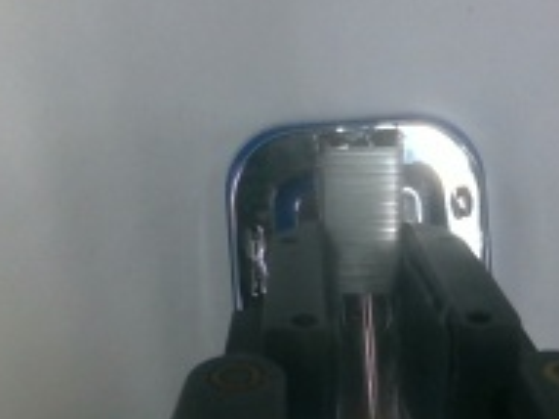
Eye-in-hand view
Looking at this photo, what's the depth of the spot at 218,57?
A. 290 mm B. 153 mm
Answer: B
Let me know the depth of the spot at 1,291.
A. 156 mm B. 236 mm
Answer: A
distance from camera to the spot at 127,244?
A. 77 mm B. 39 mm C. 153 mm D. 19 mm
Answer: C
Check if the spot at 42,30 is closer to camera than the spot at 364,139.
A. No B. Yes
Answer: A
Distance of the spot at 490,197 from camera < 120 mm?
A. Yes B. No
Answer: B
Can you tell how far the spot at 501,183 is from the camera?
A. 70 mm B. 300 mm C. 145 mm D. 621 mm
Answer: C
